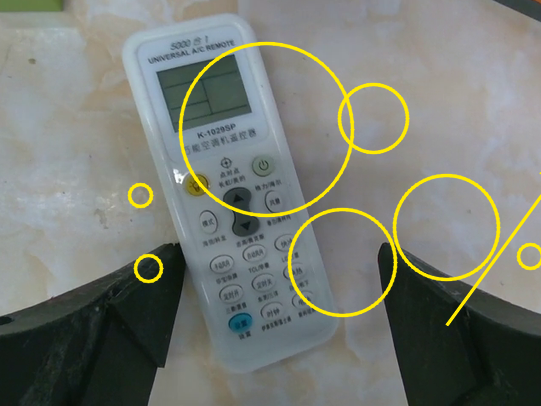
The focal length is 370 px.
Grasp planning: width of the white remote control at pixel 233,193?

About 4.8 cm

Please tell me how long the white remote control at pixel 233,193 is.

About 12.9 cm

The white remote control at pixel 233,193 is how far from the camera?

About 13.3 cm

